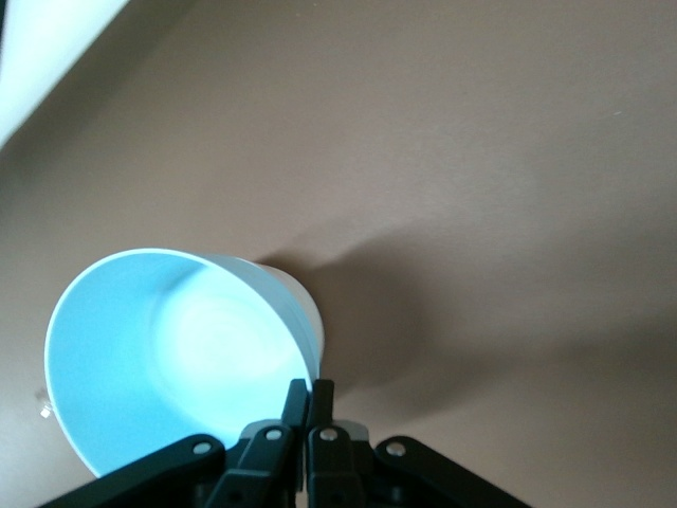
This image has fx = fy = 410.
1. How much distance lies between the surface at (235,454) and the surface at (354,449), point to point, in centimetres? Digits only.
3.4
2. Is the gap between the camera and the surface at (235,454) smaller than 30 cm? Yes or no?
yes
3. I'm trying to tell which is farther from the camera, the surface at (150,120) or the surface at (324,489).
surface at (150,120)
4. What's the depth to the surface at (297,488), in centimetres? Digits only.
12.5
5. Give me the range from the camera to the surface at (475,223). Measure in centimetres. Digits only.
24.5
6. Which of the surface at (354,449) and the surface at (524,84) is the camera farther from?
surface at (524,84)
